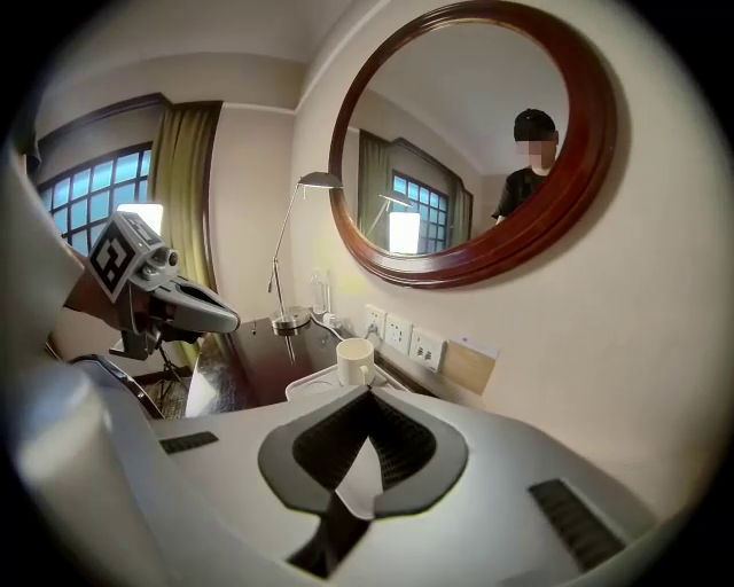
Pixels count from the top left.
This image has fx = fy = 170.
Can you tell how far the spot at column 317, row 240 is from the camera, in inches? Reply in plain English. From the lens, the spot at column 317, row 240 is about 32.4 inches away.
Please tell me the depth of the spot at column 235, row 314 as seen from the camera. Answer in inches. Reply in plain English. Relative to the camera, the spot at column 235, row 314 sits at a depth of 7.2 inches.
depth from camera for the spot at column 226, row 297
Answer in inches. Reply in plain English. The depth at the spot at column 226, row 297 is 40.9 inches.
Which of the spot at column 262, row 291 and the spot at column 212, row 346 is at the greater distance from the camera? Reply in plain English. In this photo, of the spot at column 262, row 291 and the spot at column 212, row 346, the more distant one is the spot at column 262, row 291.
Verify: the spot at column 322, row 287 has smaller depth from the camera than the spot at column 346, row 289. No
Could you tell me how far apart the spot at column 317, row 240 and the spot at column 262, row 291 really are, in inches? Reply in plain English. The actual distance between the spot at column 317, row 240 and the spot at column 262, row 291 is close to 27.8 inches.
